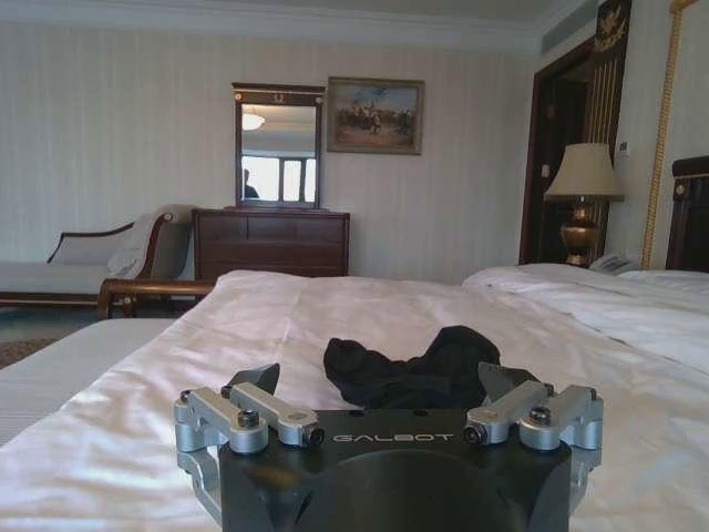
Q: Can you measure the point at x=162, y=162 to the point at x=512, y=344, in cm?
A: approx 344.4 cm
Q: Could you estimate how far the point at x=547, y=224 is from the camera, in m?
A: Somewhere near 3.700 m.
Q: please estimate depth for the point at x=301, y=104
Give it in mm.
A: It's about 3559 mm away.
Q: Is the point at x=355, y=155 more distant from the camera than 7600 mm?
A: no
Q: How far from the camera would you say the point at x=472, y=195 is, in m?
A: The depth is 3.825 m.
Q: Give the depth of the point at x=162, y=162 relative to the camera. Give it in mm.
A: Estimated at 3583 mm.
